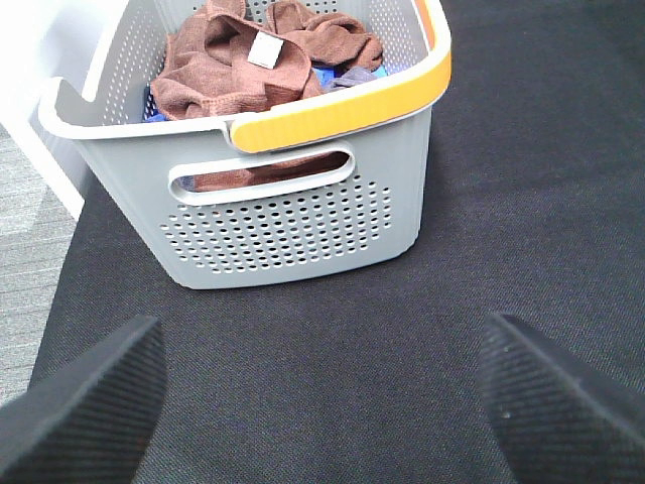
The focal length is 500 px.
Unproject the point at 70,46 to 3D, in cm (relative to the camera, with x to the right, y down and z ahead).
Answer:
(-31.7, -21.9, 63.5)

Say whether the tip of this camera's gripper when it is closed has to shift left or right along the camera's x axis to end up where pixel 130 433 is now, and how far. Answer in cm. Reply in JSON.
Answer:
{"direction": "left", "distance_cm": 3.8}

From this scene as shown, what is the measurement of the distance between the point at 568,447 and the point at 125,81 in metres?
0.463

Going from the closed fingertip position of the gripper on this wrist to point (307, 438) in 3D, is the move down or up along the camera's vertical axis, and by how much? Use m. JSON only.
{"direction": "down", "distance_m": 0.121}

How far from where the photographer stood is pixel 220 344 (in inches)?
16.01

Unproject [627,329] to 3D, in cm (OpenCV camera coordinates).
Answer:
(22.8, 8.1, 37.3)

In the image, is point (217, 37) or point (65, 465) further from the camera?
point (217, 37)

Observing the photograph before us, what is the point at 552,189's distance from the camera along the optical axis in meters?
0.467

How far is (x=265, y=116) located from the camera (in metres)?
0.281

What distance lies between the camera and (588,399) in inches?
3.16

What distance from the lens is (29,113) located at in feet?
1.817

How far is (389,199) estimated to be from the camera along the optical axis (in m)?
0.369

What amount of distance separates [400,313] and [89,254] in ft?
0.998

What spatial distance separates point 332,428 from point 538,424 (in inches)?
11.15

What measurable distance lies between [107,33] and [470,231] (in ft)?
1.213

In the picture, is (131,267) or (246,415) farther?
(131,267)

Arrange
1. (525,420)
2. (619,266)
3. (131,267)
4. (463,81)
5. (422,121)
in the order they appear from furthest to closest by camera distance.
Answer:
(463,81), (131,267), (619,266), (422,121), (525,420)

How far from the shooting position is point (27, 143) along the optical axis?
22.37 inches

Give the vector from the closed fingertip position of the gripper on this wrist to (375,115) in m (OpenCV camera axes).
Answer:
(0.032, -0.093, 0.172)

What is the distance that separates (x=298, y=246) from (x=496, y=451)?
19.7 centimetres

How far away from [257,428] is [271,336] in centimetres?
7.2

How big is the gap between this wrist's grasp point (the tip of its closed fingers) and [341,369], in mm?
273

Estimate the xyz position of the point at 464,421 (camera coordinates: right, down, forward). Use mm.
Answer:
(99, 139, 346)

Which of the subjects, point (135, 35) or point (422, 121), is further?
point (135, 35)

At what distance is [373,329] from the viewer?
398 mm

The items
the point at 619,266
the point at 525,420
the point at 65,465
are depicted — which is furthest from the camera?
the point at 619,266

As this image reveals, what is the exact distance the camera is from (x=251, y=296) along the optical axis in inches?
17.01
